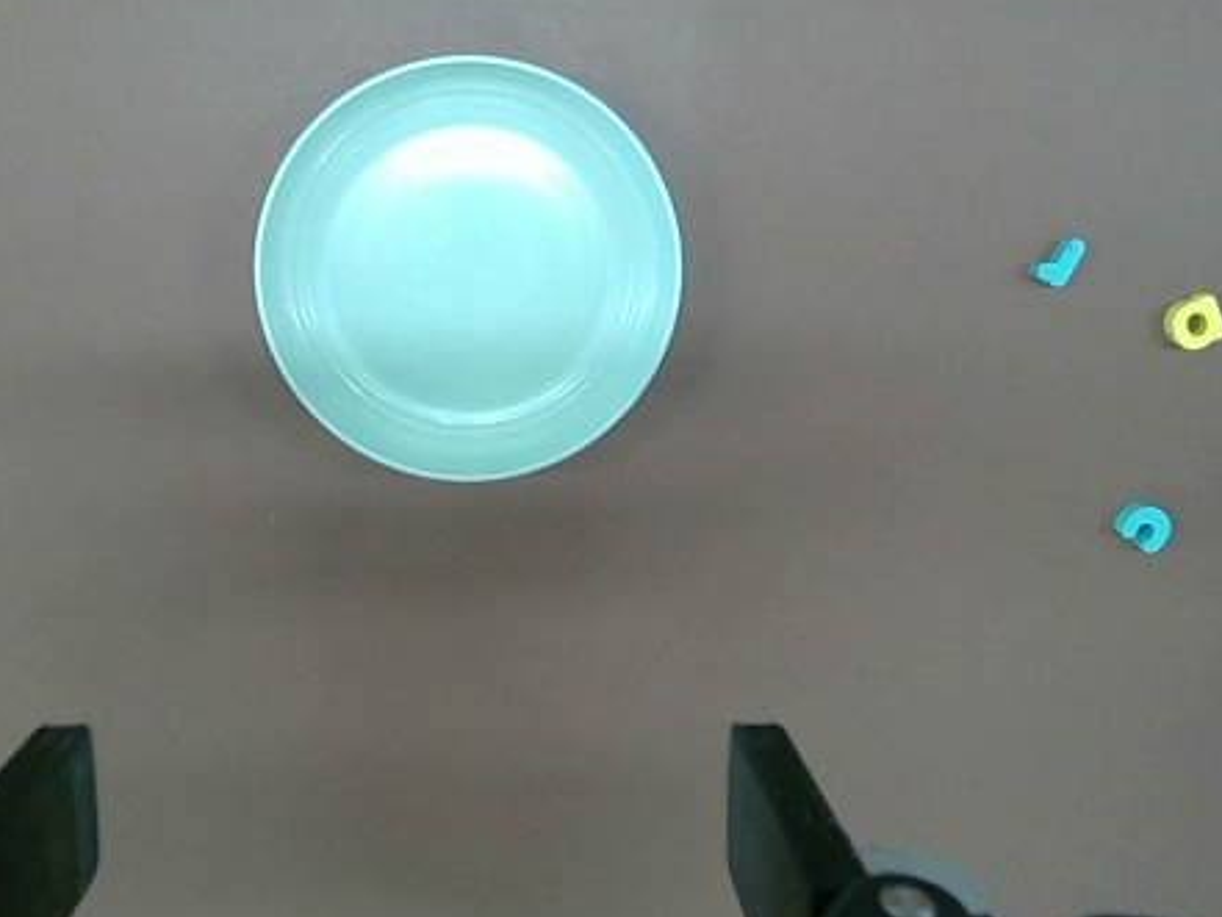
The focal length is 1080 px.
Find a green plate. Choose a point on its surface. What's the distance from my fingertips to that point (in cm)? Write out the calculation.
Where the fingertips would meet: at (415, 747), depth ≈ 16.4 cm
Green plate: at (469, 259), depth ≈ 51.5 cm
Ahead = object depth - fingertip depth = 51.5 - 16.4 = 35.1 cm
Right of the fingertips ≈ 0.4 cm
Down from the fingertips ≈ -10.2 cm
Straight-line distance = sqrt(ahead^2 + right^2 + down^2) = sqrt(35.1^2 + 0.4^2 + (-10.2)^2) = 36.6 cm
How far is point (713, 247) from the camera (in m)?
0.522
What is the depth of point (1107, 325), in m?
0.532
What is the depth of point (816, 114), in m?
0.514
